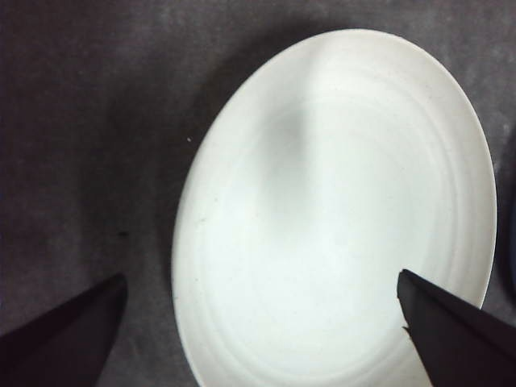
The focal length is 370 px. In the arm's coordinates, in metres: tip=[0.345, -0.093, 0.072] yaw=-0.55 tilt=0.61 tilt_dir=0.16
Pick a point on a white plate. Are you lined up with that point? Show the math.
White plate: pixel (334, 218)
Going straight down, the gripper lands at: (215, 261)
Error right in the picture ≈ 0.068 m
Error up in the picture ≈ 0.018 m
Picture right, in the arm's axes = (cos(yaw), sin(yaw)) = (cos(-0.55), sin(-0.55)) = (0.853, -0.523)
Picture up, in the arm's axes = (-sin(yaw), cos(yaw)) = (0.523, 0.853)
Move = error right · picture right + error up · picture up = 0.068 · (0.853, -0.523) + 0.018 · (0.523, 0.853) = (0.067, -0.020) m
Goal = tip + move = (0.345, -0.093) + (0.067, -0.020) = (0.412, -0.113) m
Length of the move = √(0.067² + (-0.020)²) = 0.070 m
Lined up (within 0.02 m)? 0.070 ≥ 0.02, so no
